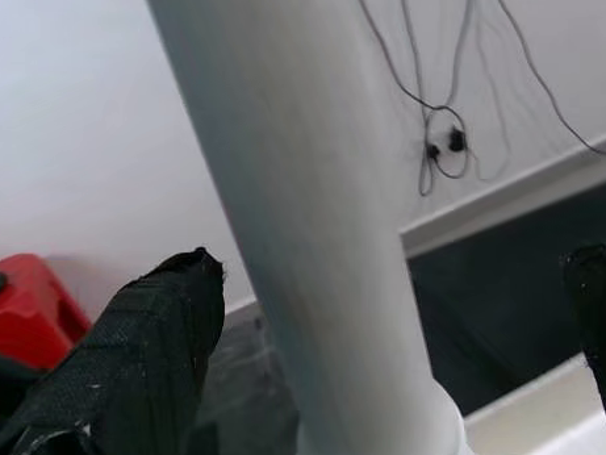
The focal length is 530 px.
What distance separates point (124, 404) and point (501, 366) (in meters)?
0.234

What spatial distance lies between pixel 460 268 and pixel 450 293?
29 millimetres

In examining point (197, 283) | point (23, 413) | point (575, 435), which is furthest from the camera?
point (575, 435)

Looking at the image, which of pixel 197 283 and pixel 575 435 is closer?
pixel 197 283

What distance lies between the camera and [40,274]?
104.9 centimetres

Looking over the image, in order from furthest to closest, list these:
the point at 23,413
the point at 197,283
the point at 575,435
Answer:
the point at 575,435 → the point at 197,283 → the point at 23,413

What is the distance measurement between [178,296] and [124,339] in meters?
0.014

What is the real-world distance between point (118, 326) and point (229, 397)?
227 millimetres

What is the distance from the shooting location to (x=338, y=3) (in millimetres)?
95

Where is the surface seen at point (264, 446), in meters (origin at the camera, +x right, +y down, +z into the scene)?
(-0.017, 0.103, 0.253)

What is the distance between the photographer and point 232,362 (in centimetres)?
31.4

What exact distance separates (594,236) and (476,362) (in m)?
0.143

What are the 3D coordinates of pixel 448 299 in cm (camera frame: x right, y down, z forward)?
(8.9, 4.4, 31.8)

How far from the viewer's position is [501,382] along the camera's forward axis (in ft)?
0.828

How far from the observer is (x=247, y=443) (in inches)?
10.13

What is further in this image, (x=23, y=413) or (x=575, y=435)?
(x=575, y=435)

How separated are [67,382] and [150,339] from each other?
0.037ft

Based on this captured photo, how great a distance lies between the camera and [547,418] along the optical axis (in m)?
0.213

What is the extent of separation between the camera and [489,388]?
0.822ft

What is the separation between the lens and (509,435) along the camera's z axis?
0.696 feet

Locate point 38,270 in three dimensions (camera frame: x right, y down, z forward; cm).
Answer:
(-50.1, 8.1, 105.6)

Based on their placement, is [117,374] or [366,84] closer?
[117,374]

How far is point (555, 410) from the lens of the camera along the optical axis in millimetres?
215
